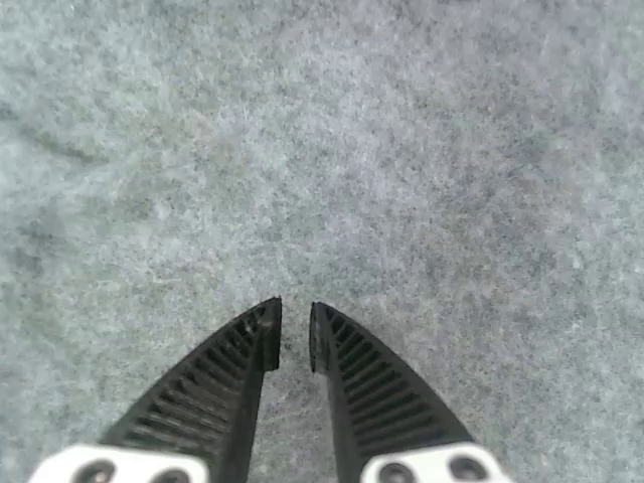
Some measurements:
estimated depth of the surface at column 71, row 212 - 13 centimeters
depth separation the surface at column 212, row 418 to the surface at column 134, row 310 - 4 centimeters
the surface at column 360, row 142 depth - 15 centimeters
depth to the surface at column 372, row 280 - 14 centimeters
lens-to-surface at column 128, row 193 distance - 13 centimeters
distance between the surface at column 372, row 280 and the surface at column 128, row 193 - 8 centimeters
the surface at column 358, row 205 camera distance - 14 centimeters
